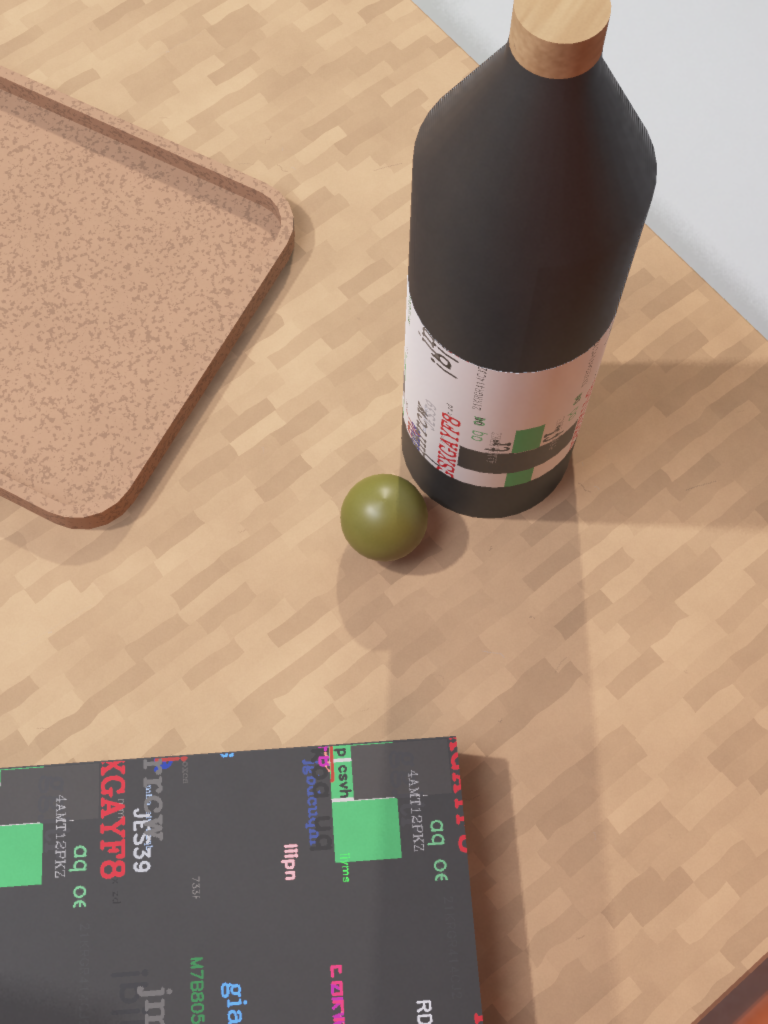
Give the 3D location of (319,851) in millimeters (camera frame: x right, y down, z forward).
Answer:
(-28, 147, 593)

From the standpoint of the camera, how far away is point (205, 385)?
714mm

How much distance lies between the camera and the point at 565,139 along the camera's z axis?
1.463 feet

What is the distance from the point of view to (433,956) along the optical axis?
0.58 m

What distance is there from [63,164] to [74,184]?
1.5 centimetres

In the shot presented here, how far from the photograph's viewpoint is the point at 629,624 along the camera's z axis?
0.67 metres

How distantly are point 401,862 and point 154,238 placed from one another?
0.36m

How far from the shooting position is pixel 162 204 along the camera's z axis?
757mm

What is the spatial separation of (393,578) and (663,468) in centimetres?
15.1

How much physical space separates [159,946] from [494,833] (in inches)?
6.27

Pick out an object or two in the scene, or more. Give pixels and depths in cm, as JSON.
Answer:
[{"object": "ball", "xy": [384, 517], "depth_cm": 64.6}]

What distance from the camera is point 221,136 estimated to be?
0.78m

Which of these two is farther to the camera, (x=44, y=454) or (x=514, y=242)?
(x=44, y=454)

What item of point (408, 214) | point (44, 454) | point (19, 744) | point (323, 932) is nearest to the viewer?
point (323, 932)

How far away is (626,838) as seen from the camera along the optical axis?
63.0 cm

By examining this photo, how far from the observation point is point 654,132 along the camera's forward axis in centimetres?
168.9

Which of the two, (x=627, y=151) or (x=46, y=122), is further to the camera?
(x=46, y=122)

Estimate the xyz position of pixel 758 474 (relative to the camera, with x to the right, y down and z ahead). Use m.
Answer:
(0.192, -0.019, 0.701)
